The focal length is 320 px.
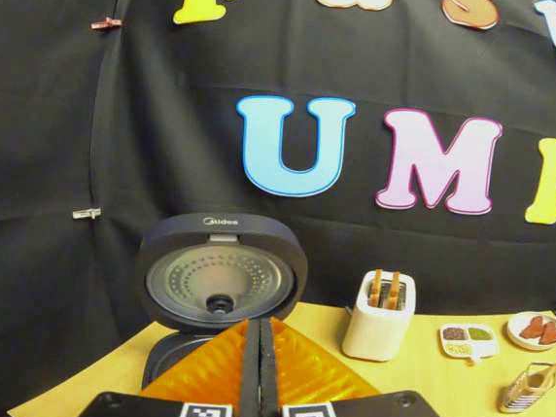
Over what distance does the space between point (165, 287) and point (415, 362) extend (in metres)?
0.58

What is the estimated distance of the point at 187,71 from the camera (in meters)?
0.89

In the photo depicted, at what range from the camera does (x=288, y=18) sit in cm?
78.2

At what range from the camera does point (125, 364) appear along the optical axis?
0.52 m

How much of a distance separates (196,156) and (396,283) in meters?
0.69

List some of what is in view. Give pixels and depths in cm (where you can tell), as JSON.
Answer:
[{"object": "open dark round rice cooker", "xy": [219, 282], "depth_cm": 43.4}, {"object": "pale wooden table", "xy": [444, 399]}]

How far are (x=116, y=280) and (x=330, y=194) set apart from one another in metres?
0.82

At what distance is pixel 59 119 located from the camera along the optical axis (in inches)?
29.95

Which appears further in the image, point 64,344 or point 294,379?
point 64,344

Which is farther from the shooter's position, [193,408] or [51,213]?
[51,213]

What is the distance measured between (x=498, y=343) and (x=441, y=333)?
0.17 m

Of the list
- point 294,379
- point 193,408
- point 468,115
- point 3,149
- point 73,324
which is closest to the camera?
point 193,408

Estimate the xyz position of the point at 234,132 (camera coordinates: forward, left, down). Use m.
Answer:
(0.903, 0.129, -0.254)

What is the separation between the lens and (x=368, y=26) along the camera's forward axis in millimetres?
737

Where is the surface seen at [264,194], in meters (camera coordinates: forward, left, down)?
(0.929, 0.039, -0.045)

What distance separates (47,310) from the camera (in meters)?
0.74

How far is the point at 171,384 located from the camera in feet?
0.30

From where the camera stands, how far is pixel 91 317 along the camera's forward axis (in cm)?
92.7
